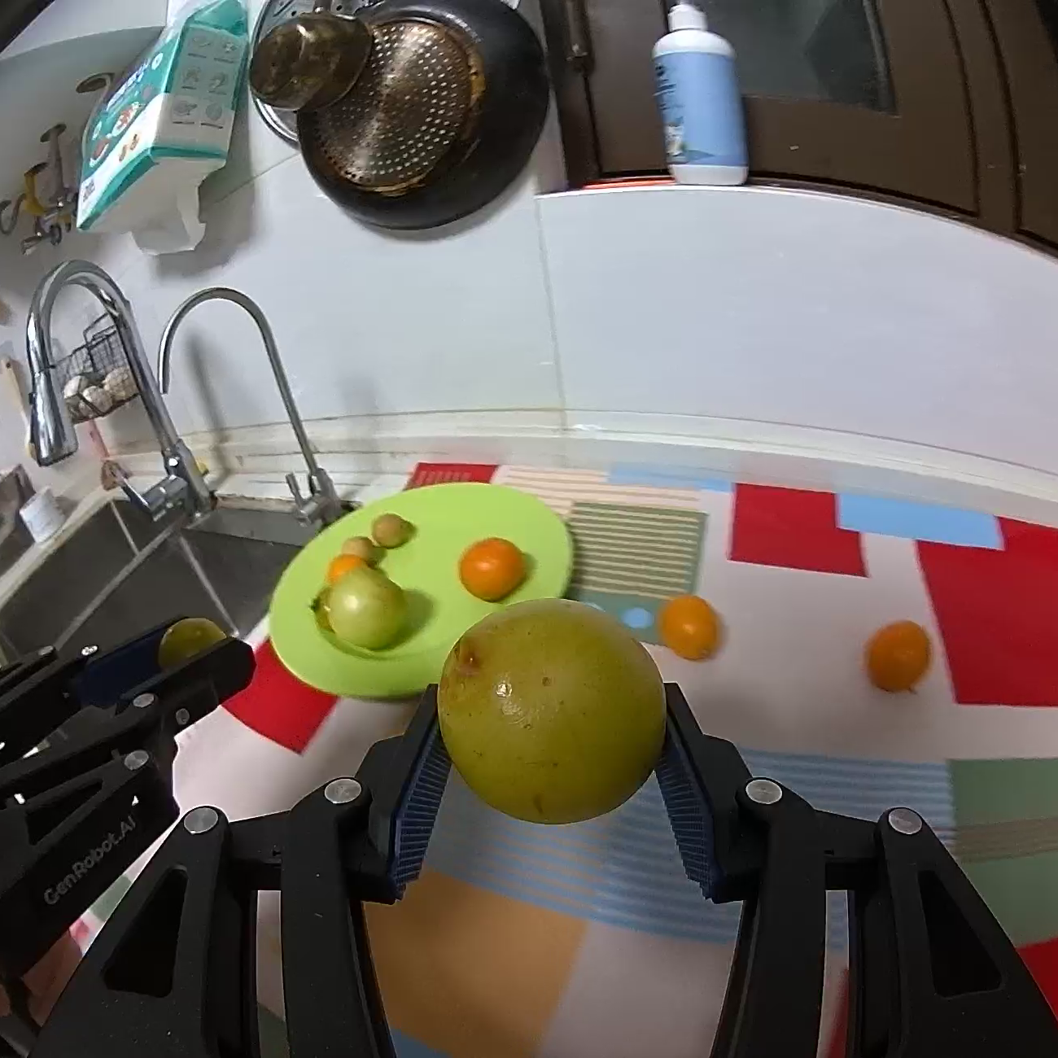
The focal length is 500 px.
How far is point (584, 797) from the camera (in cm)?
9.0
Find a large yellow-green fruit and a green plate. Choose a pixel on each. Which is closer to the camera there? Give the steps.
Large yellow-green fruit: at (551, 703), depth ≈ 9.0 cm
Green plate: at (452, 516), depth ≈ 40.2 cm
Depths: 9.0 < 40.2
Closer to the camera: large yellow-green fruit
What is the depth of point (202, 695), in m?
0.121
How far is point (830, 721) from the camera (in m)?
0.226
